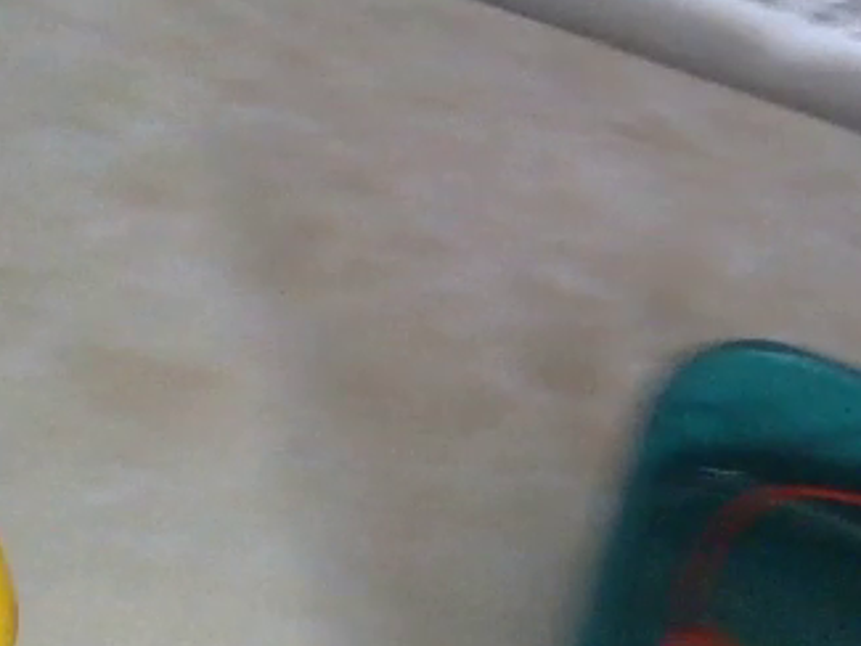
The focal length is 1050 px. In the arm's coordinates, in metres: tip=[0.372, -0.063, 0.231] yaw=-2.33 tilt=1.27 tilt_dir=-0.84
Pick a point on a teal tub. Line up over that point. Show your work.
Teal tub: at (857, 393)
Where the gripper would land: below the image
Error right in the image ≈ 0.146 m
Error up in the image ≈ 0.151 m
Image right, in the arm's axes = (cos(yaw), sin(yaw)) = (cos(-2.33), sin(-2.33)) = (-0.688, -0.725)
Image up, in the arm's axes = (-sin(yaw), cos(yaw)) = (0.725, -0.688)
Move = error right × image right + error up × image up = 0.146 × (-0.688, -0.725) + 0.151 × (0.725, -0.688) = (0.009, -0.210) m
Goal = tip + move = (0.372, -0.063) + (0.009, -0.210) = (0.381, -0.273) m
Distance to move = √(0.009² + (-0.210)²) = 0.210 m
Lined up already (within 0.02 m)? 0.210 ≥ 0.02, so no
